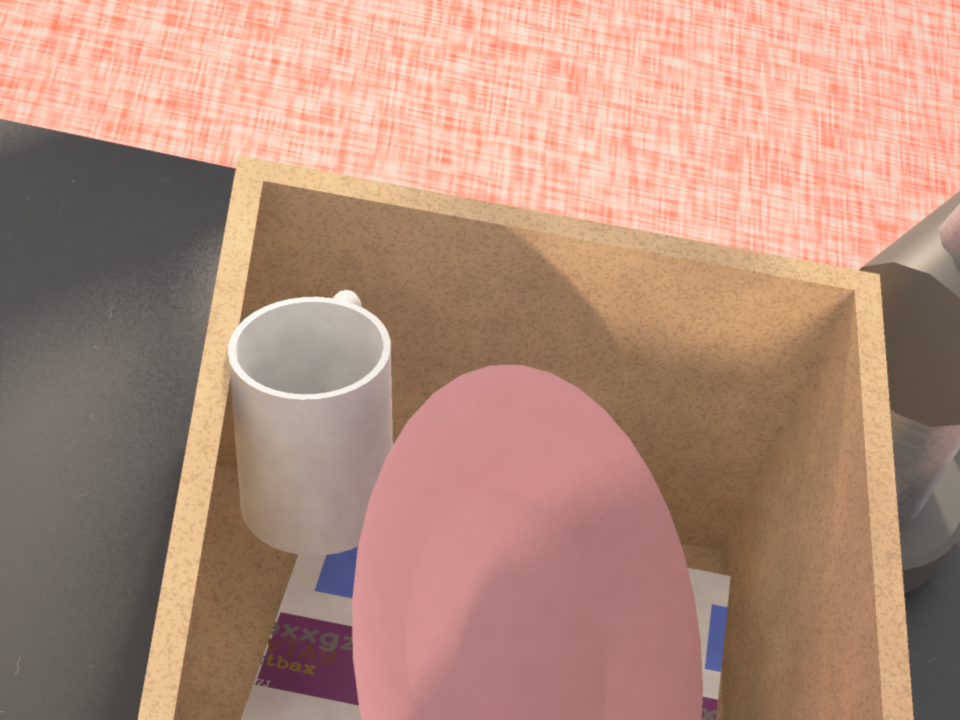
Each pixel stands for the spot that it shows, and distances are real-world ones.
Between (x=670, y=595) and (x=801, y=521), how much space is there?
8.6 cm

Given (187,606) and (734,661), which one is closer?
(187,606)

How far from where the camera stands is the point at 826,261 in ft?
7.295

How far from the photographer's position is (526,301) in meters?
1.045

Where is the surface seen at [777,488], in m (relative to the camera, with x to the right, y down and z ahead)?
(0.146, 0.063, 1.098)

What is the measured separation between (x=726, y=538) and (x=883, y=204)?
1.173m

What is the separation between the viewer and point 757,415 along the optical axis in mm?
1101

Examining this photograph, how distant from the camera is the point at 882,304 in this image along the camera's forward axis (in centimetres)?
106.3

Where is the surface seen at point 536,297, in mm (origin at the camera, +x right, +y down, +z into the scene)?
(26, -29, 1043)

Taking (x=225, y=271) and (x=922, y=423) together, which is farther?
(x=922, y=423)

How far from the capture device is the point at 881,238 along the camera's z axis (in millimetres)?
2260

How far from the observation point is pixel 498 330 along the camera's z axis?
3.485 feet

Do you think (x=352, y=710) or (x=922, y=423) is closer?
(x=352, y=710)

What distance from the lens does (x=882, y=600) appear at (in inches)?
36.14

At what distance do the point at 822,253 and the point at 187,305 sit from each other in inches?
44.32

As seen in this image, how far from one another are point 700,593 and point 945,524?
17.0 cm

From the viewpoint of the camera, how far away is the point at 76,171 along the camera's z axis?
1269 millimetres
